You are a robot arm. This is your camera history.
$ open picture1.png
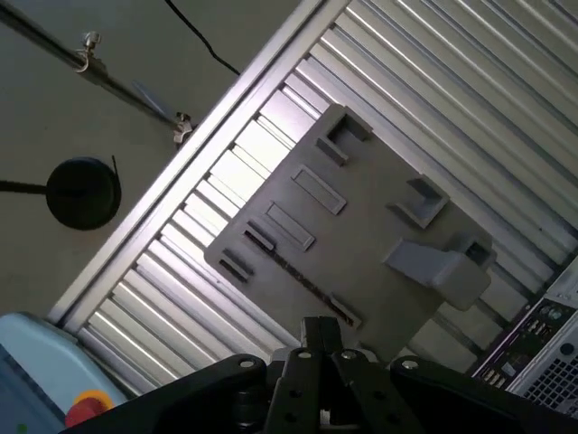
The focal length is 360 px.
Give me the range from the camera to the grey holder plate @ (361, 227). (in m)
0.355 metres.
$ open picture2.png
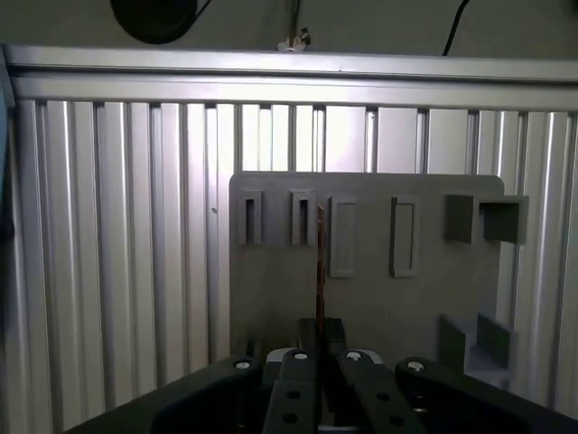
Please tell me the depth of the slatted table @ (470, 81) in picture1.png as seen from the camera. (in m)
0.358 metres.
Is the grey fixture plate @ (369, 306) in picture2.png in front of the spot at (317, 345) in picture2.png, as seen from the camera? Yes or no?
No.
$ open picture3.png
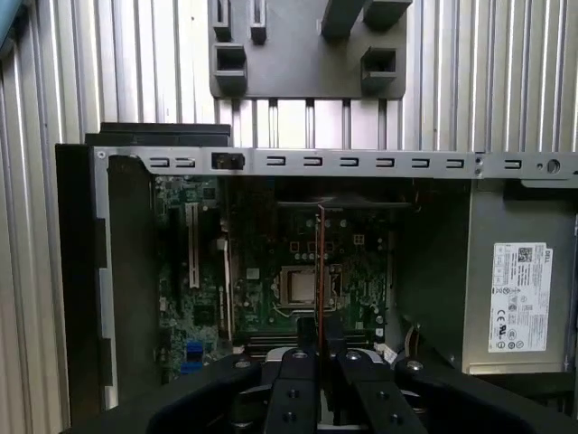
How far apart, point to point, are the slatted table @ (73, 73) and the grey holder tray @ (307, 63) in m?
0.239 metres.
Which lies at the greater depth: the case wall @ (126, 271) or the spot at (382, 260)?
The spot at (382, 260).
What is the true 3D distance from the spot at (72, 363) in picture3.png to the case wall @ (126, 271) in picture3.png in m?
0.067 metres.
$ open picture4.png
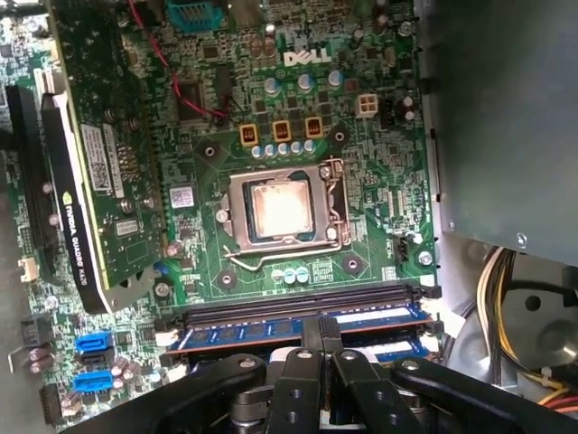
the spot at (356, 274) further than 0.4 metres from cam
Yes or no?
No.
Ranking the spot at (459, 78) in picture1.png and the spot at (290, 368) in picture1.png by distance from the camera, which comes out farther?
The spot at (459, 78) in picture1.png.
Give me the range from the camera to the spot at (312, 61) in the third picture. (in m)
0.368 metres.
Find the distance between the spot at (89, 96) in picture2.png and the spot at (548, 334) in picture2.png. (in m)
0.398 metres.
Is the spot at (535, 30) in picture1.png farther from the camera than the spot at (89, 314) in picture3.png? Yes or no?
Yes.
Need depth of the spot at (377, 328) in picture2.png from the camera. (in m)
0.270 metres.
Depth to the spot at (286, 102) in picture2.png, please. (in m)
0.260 metres.
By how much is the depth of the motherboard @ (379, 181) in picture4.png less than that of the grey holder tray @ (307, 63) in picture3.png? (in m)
0.160 metres.
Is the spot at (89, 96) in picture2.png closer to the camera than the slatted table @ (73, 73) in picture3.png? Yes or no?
Yes.
